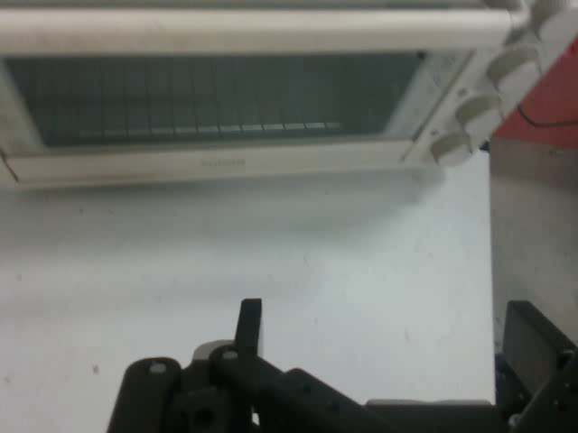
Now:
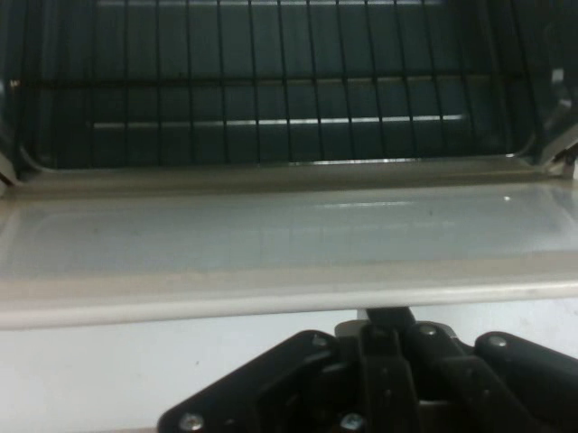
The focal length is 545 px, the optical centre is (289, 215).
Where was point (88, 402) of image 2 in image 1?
[77, 324]
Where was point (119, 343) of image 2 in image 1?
[99, 283]
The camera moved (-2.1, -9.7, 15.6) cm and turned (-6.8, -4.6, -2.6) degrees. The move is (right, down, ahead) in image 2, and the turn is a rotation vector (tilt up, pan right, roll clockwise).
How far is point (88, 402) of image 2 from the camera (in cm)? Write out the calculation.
Match in image 1: (77, 324)
Lens distortion: small
Without the rotation = (77, 324) rotated by (6.8, 4.6, 2.6) degrees = (126, 248)
Shift in y = 248 - 402 = -154 px
Pixels from centre = 248 - 215 = 33 px
Depth = (focal length · move down - pixels from centre · move ahead) / shift = (545 · (-9.7) - 33 · 15.6) / (-154) = (-5286.5 - 514.8) / (-154) = -5801.3 / (-154) = 37.7 cm
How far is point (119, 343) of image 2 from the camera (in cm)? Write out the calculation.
Match in image 1: (99, 283)
Lens distortion: small
Without the rotation = (99, 283) rotated by (6.8, 4.6, 2.6) degrees = (147, 210)
Shift in y = 210 - 343 = -133 px
Pixels from centre = 210 - 215 = -5 px
Depth = (focal length · move down - pixels from centre · move ahead) / shift = (545 · (-9.7) - (-5) · 15.6) / (-133) = (-5286.5 - (-78)) / (-133) = -5208.5 / (-133) = 39.2 cm
